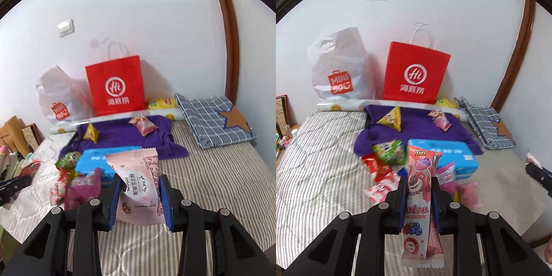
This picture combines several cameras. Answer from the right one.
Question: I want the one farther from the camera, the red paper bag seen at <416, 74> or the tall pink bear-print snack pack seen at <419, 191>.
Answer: red paper bag

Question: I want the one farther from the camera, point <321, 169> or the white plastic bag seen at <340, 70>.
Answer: white plastic bag seen at <340, 70>

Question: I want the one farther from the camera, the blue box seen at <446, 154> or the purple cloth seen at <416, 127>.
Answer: purple cloth

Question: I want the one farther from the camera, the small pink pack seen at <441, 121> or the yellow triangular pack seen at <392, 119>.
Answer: small pink pack

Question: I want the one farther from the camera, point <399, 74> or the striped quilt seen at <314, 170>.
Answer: point <399, 74>

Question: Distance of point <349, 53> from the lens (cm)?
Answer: 32.3

